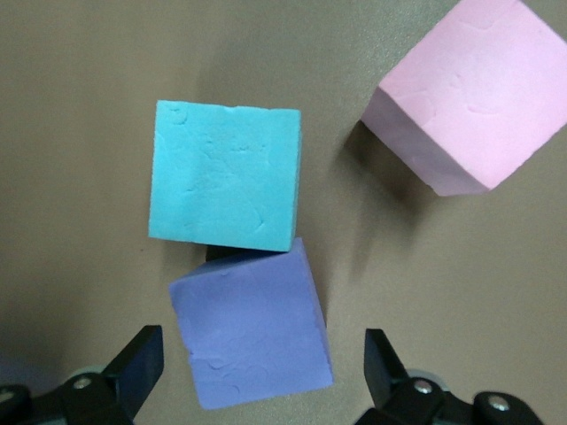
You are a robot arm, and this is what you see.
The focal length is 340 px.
To sit at the horizontal centre of the frame, the pink block at 473,101 should move left.
Compared with the light blue block at 225,177, the pink block at 473,101 sits to the right in the photo.
In this photo, the way the purple block at 246,307 must go, left or right, to reach the pink block at 473,101 is right.
Vertical direction of the purple block at 246,307 from the pink block at 473,101 in the frame: down
